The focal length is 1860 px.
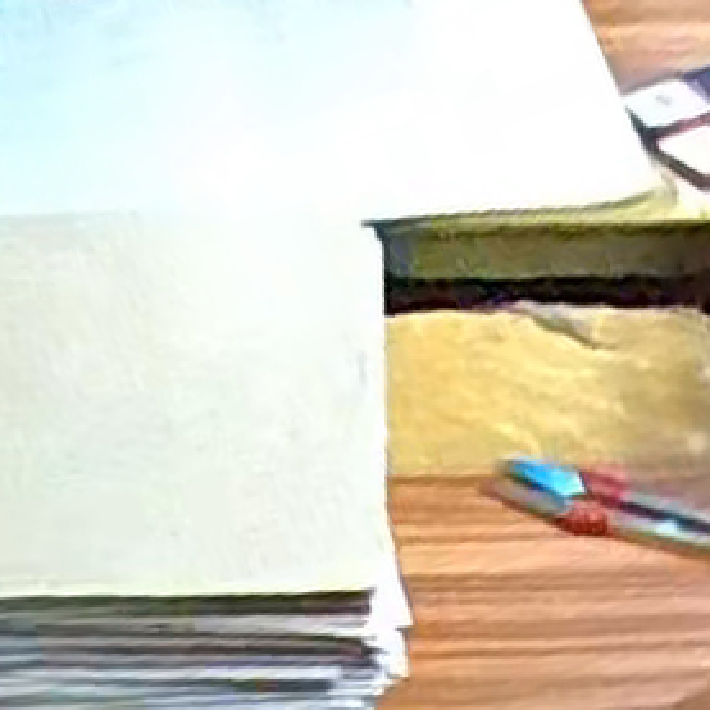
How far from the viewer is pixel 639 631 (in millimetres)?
666

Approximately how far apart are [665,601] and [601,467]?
0.068 meters

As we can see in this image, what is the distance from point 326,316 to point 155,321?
0.201ft

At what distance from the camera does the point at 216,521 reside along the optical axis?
58.4 cm

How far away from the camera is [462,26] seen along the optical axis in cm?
103.9

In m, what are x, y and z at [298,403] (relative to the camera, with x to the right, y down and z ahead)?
(-0.019, 0.016, 0.623)

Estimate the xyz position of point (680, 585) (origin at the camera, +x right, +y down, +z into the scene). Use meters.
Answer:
(0.117, 0.083, 0.679)

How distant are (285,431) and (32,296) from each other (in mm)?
102

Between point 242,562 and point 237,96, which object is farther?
point 237,96

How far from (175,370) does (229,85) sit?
397 millimetres

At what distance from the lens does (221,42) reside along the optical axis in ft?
3.251

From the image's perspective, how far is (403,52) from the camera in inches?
40.65

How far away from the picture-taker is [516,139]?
106.7 centimetres

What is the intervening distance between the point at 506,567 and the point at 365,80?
41.1 centimetres

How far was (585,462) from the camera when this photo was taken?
0.727 metres

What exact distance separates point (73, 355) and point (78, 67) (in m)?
0.368

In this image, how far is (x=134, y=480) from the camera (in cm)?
59.5

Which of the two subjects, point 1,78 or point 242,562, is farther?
point 1,78

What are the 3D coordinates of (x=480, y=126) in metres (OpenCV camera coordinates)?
(0.070, -0.128, 1.065)

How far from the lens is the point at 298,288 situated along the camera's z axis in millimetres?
678
